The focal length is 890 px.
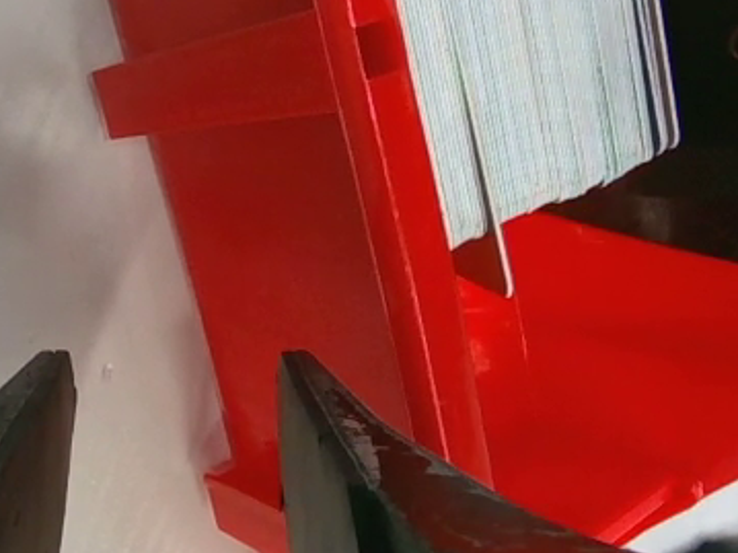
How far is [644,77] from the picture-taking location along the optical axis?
0.163 meters

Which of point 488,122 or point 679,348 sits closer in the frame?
point 488,122

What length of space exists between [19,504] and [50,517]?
2.4cm

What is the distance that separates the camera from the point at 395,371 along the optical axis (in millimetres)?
139

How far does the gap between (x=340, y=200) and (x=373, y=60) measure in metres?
0.026

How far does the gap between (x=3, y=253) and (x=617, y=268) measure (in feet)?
0.486

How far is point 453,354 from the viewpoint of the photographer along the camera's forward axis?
0.451ft

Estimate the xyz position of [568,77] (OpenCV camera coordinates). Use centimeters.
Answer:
(3.1, -3.2, 15.1)

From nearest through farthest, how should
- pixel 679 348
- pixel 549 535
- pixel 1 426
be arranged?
pixel 549 535 < pixel 1 426 < pixel 679 348

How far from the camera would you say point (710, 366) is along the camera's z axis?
23.0 centimetres

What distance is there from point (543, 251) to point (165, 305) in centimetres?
10.6

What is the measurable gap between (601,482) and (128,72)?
0.159m

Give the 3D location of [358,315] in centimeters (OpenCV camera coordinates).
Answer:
(-0.2, 0.6, 14.6)

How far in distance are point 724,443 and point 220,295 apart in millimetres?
129

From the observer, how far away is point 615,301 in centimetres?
24.0

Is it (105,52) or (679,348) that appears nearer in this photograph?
(105,52)

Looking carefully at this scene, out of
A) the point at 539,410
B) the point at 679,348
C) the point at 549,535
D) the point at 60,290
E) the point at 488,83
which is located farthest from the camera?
the point at 539,410

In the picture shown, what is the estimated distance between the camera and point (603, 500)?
0.775 ft

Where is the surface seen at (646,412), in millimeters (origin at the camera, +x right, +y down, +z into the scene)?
(68, 34, 244)

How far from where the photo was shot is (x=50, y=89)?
6.64 inches

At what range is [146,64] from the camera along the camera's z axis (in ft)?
0.511

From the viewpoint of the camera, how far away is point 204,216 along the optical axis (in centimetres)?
17.7

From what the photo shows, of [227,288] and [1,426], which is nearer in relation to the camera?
[1,426]
